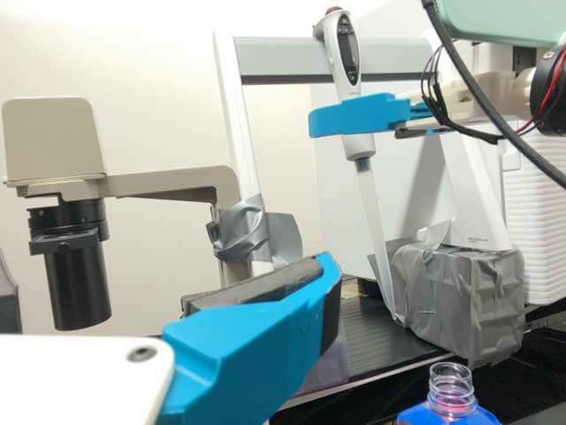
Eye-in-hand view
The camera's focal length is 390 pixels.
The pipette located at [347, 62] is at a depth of 16.4 in.
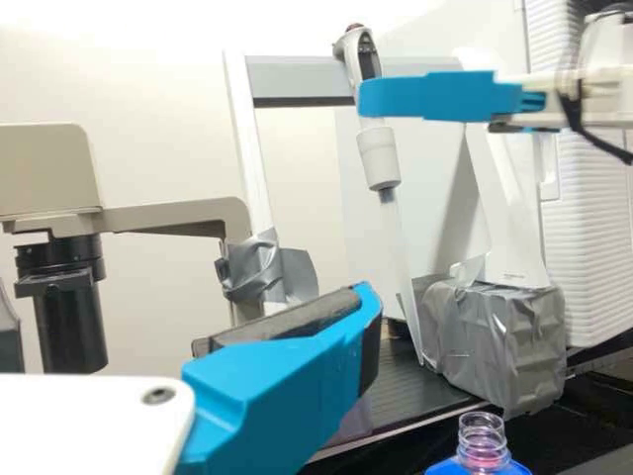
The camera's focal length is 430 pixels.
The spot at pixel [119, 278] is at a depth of 42.8 in.
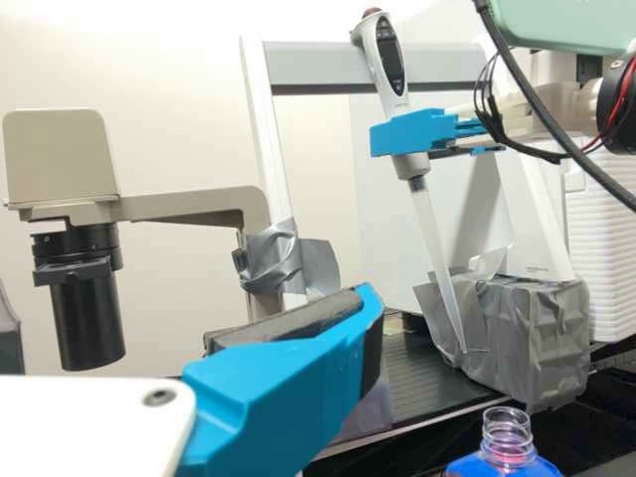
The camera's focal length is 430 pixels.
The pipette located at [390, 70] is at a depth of 16.3 in.
